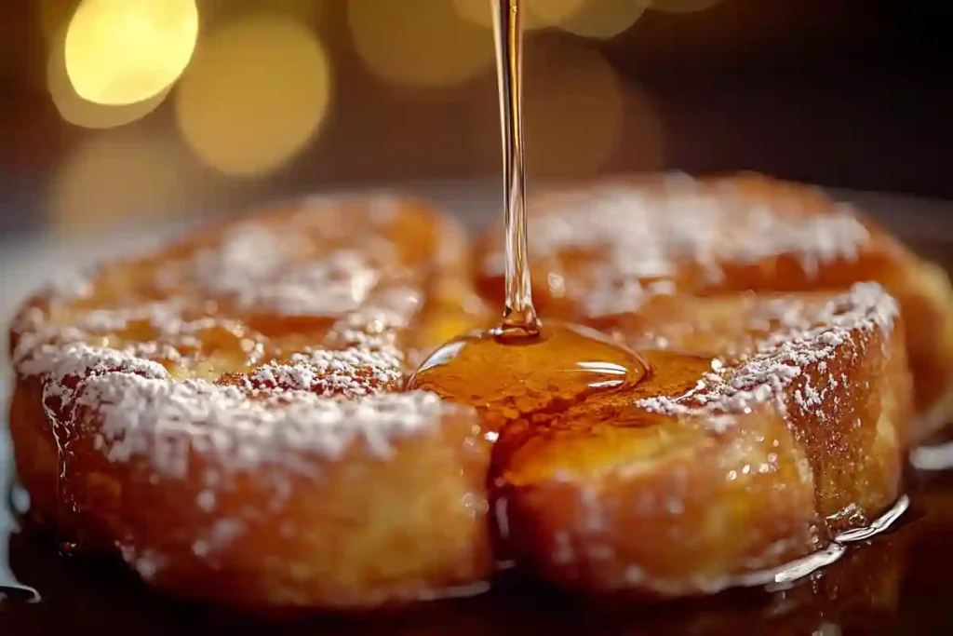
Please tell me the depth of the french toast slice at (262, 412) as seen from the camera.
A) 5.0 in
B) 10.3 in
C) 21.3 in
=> B
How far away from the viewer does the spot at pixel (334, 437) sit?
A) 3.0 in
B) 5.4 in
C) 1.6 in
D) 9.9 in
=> D
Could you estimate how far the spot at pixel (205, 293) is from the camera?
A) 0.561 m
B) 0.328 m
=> B
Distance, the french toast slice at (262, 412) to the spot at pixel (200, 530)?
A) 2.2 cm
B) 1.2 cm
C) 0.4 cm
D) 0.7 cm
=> A
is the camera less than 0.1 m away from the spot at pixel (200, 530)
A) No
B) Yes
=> A
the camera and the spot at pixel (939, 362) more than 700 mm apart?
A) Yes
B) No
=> B
